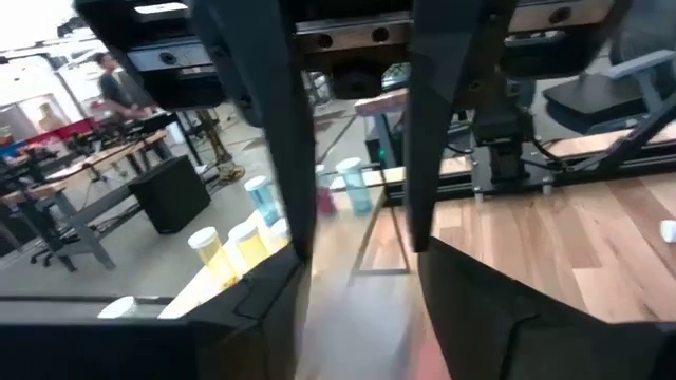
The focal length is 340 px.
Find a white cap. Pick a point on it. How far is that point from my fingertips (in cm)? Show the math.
Where the fingertips would meet: pixel (372, 252), depth ≈ 11.0 cm
White cap: pixel (203, 238), depth ≈ 33.2 cm
Forward = object depth - fingertip depth = 33.2 - 11.0 = 22.2 cm
Right of the fingertips ≈ -14.3 cm
Down from the fingertips ≈ 2.5 cm
Straight-line distance = sqrt(forward^2 + right^2 + down^2) = sqrt(22.2^2 + (-14.3)^2 + 2.5^2) = 26.5 cm
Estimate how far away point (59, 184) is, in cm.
276.7
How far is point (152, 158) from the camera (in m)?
3.926
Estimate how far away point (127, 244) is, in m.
3.343
